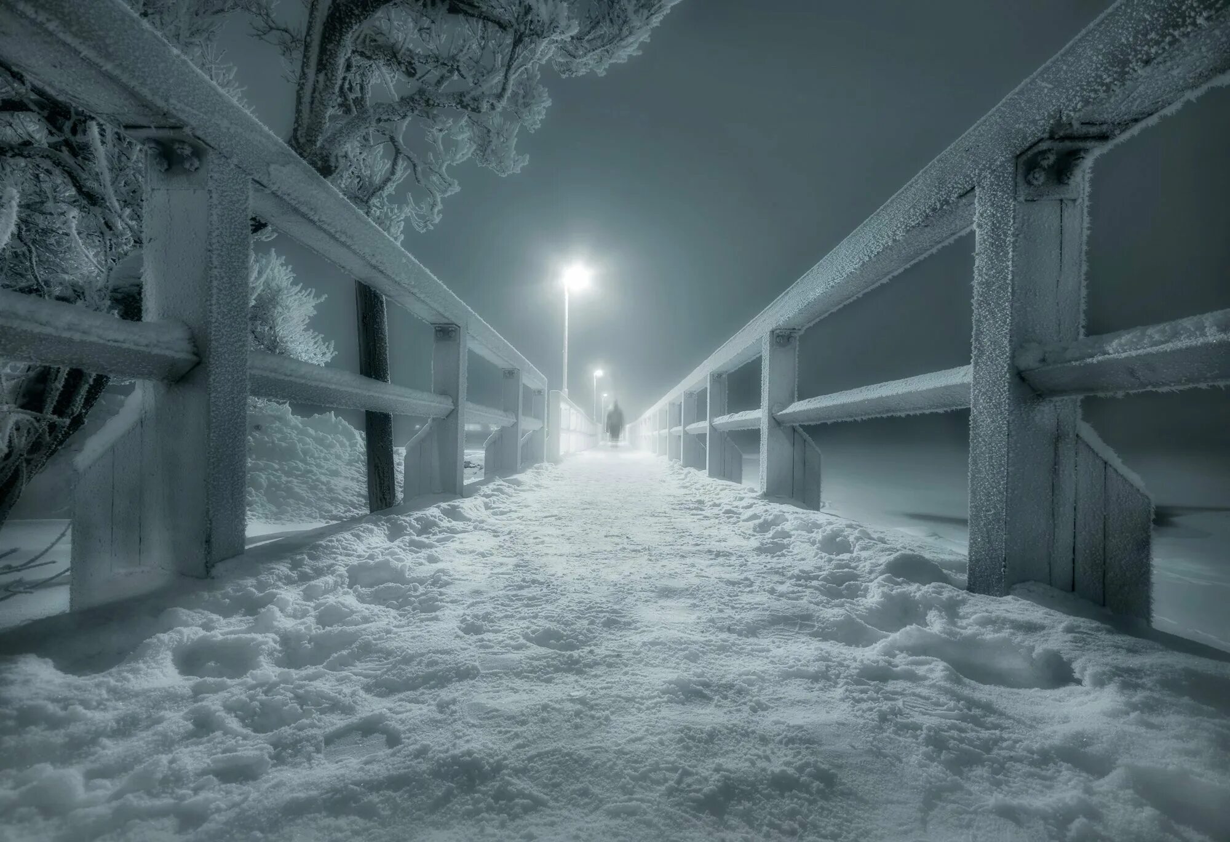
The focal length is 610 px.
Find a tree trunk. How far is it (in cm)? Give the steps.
Location: (376, 372)
Edge pixels: (364, 283), (384, 507)
Apparent size = √((384 - 364)² + (507 - 283)²) = 225 px
Real size ≈ 134.3 cm
Depth = focal length × real size / apparent size = 610 × 134.3 / 225 = 364.1 cm
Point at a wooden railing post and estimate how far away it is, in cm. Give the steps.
Location: (999, 391)
Edge pixels: (1006, 591), (1039, 144)
Apparent size = √((1039 - 1006)² + (591 - 144)²) = 448 px
Real size ≈ 108.5 cm
Depth = focal length × real size / apparent size = 610 × 108.5 / 448 = 147.7 cm
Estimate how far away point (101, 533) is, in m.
1.459
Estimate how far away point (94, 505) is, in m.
1.458
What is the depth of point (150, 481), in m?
1.501
